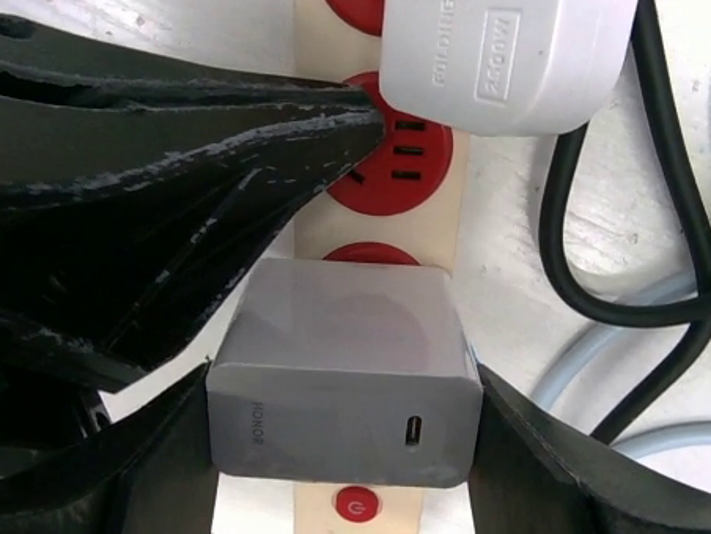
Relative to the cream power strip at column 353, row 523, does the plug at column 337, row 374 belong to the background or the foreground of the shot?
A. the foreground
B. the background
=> A
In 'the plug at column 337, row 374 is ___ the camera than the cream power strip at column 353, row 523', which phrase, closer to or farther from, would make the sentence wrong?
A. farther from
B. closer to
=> A
